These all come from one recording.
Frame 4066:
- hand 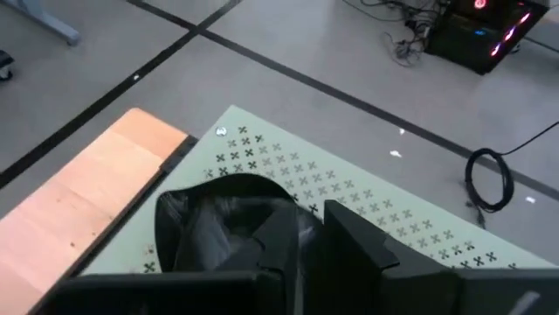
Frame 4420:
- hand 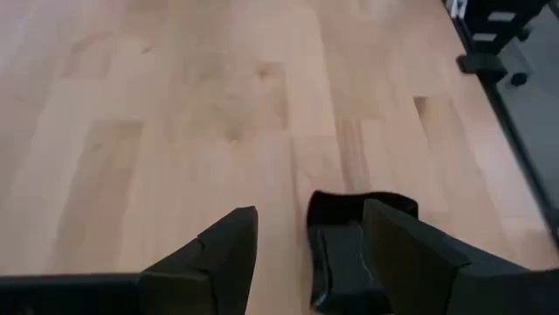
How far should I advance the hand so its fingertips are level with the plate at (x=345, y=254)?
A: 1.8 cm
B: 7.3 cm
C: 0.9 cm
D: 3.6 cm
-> B
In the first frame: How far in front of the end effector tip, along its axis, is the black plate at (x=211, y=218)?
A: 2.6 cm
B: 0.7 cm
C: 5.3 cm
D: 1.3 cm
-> C
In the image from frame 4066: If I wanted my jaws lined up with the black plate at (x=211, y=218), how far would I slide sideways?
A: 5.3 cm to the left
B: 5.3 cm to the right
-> A
